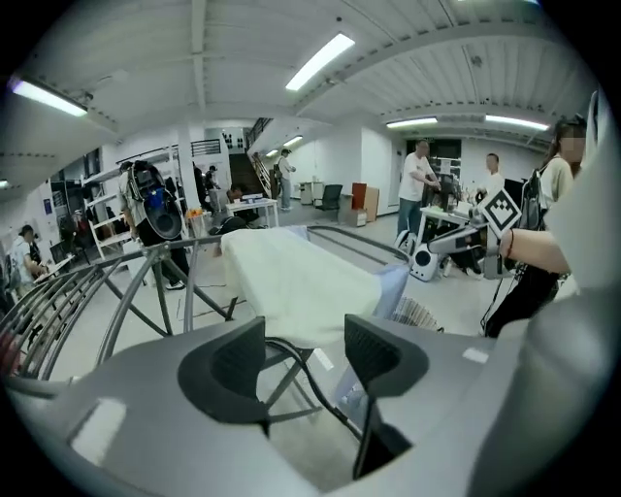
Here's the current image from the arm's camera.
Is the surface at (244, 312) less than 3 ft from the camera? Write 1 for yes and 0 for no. 0
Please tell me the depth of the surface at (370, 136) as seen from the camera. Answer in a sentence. The camera sees the surface at (370, 136) at a depth of 10.1 ft.
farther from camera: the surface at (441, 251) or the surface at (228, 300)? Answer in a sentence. Comparing how far the surface at (441, 251) and the surface at (228, 300) are from the camera, the farther is the surface at (228, 300).
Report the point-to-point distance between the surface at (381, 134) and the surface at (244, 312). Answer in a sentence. The 3D distance between the surface at (381, 134) and the surface at (244, 312) comes to 16.4 ft.
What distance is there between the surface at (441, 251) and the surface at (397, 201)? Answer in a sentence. A string stretched from the surface at (441, 251) to the surface at (397, 201) would measure 18.2 ft.
